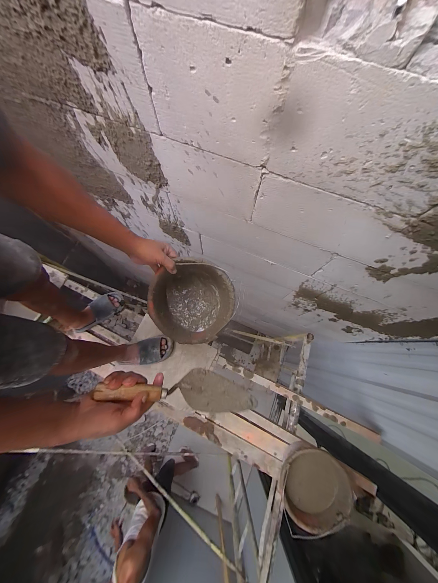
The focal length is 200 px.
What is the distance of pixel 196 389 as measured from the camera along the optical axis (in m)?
0.439

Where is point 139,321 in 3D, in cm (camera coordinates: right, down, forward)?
(-42.2, 15.4, 106.7)

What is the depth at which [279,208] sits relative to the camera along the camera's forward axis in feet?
1.780

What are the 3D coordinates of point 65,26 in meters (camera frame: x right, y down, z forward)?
(-0.273, -0.474, 0.346)

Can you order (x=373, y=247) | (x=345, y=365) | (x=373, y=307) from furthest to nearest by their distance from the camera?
(x=345, y=365) > (x=373, y=307) > (x=373, y=247)

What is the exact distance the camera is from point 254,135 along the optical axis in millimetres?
389

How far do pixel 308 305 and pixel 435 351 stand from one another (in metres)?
0.544

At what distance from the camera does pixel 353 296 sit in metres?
0.840

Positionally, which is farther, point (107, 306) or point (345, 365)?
point (345, 365)

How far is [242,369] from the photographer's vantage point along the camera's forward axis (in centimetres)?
99.2

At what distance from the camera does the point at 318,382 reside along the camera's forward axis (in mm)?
1667

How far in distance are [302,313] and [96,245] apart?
1.958 meters

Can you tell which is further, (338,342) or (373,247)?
(338,342)

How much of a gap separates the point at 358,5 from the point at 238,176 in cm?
30.1

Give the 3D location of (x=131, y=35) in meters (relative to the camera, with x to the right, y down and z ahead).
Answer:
(-0.146, -0.427, 0.323)

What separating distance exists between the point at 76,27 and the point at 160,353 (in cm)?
100.4

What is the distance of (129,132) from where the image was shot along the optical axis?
0.511 metres

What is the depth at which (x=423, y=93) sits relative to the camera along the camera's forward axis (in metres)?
0.256

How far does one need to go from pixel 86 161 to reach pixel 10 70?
9.60 inches

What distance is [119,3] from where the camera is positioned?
293 millimetres

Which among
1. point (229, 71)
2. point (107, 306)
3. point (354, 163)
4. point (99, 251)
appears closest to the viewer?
point (229, 71)

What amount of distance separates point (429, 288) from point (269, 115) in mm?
668

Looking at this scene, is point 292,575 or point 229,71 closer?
point 229,71
